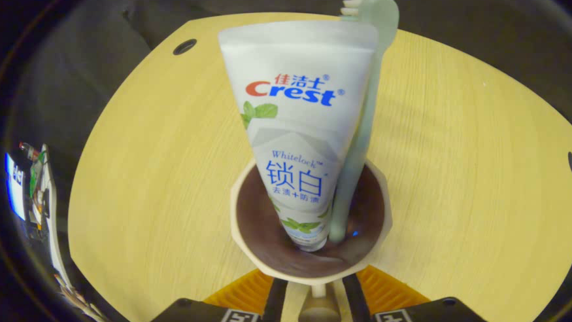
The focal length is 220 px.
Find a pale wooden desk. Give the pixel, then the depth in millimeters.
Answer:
(159, 190), 250 millimeters

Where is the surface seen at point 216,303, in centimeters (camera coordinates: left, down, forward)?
(3.8, 7.6, 7.5)

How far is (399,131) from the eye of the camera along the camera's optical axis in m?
0.22

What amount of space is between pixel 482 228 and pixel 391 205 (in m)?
0.14

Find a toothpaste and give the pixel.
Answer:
(297, 124)

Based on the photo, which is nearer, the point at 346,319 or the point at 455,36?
the point at 346,319

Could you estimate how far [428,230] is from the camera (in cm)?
18.1

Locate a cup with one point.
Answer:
(308, 234)

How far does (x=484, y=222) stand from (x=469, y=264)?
0.07 meters

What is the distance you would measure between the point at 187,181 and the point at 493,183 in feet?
1.34

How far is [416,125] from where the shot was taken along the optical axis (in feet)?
0.72

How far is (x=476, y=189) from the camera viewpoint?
0.590ft

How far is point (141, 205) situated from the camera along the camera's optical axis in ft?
0.82

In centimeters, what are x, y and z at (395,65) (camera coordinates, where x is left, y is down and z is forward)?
(-15.7, -16.7, 25.4)

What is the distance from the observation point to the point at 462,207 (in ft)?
0.59

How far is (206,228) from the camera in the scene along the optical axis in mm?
224

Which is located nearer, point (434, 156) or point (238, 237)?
point (238, 237)

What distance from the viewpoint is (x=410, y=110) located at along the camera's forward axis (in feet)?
0.75

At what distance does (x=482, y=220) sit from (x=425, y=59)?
0.30m

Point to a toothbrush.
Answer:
(382, 15)

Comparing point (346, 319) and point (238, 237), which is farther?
point (346, 319)
